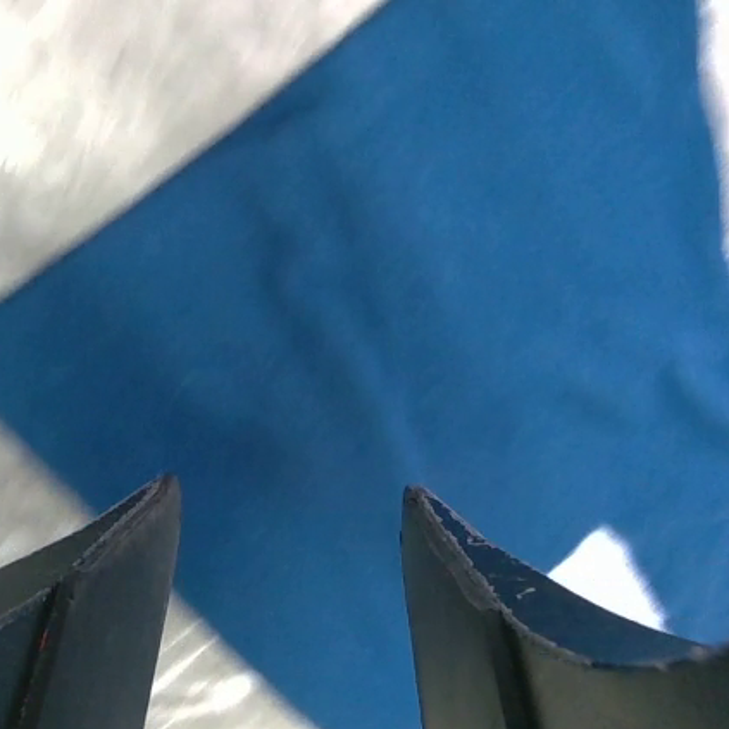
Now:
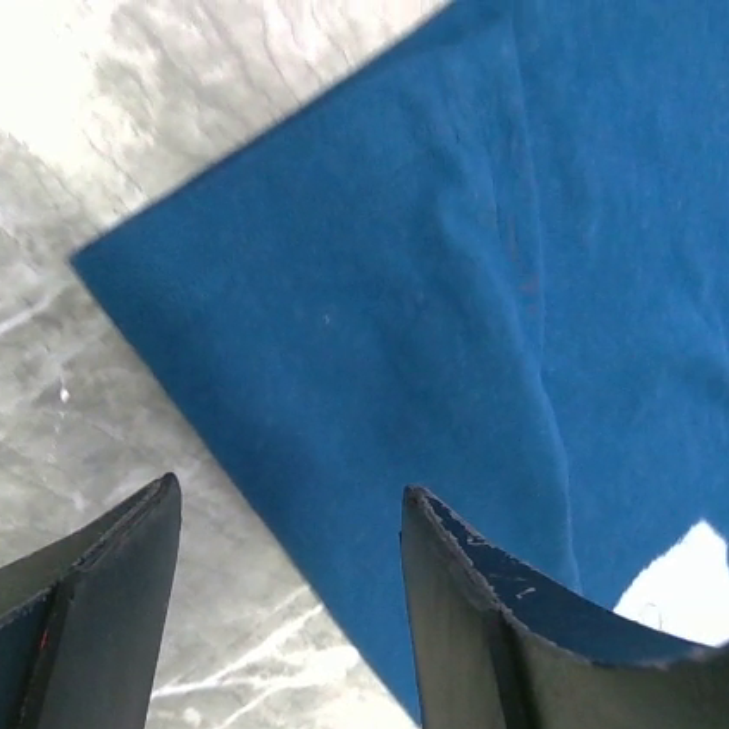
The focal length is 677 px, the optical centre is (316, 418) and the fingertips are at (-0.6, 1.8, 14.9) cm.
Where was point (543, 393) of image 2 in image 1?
[408, 432]
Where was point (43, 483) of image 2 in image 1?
out of view
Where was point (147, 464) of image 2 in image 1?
[23, 527]
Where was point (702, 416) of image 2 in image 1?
[584, 432]
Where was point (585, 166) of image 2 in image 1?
[429, 223]
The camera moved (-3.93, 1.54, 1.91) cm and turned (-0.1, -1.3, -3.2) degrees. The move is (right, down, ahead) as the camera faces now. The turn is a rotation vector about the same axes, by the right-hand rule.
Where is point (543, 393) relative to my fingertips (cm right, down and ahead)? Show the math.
Match in image 1: (408, 432)
Lens distortion: small
Corrected for the turn = (408, 432) rotated by (0.1, 1.3, 3.2) degrees = (423, 436)
Disparity in x = 423 - 543 = -120 px
Pixels from centre = 423 - 316 = 107 px
Depth = (focal length * move right - pixels from centre * move ahead) / disparity = (677 * (-3.93) - 107 * 1.91) / (-120) = (-2660.61 - 204.37) / (-120) = -2864.98 / (-120) = 23.9 cm
Right of the camera = (x - centre x) * depth / focal length = (543 - 316) * 23.9 / 677 = 8.0 cm
Down from the camera = (y - centre y) * depth / focal length = (393 - 418) * 23.9 / 677 = -0.9 cm
Offset = (right, down, depth) - fingertips = (8.0, -0.9, 23.9) - (-0.6, 1.8, 14.9) = (8.6, -2.7, 9.0) cm
Between the fingers? no
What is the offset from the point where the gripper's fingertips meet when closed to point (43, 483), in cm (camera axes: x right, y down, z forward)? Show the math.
Match in image 1: out of view, so can't triangulate
Estimated depth: about 17.6 cm
Right of the camera = (x - centre x) * depth / focal length = (43 - 316) * 17.6 / 677 = -7.1 cm
Down from the camera = (y - centre y) * depth / focal length = (483 - 418) * 17.6 / 677 = 1.7 cm
Offset = (right, down, depth) - fingertips = (-7.1, 1.7, 17.6) - (-0.6, 1.8, 14.9) = (-6.5, -0.1, 2.7) cm
Between the fingers? no
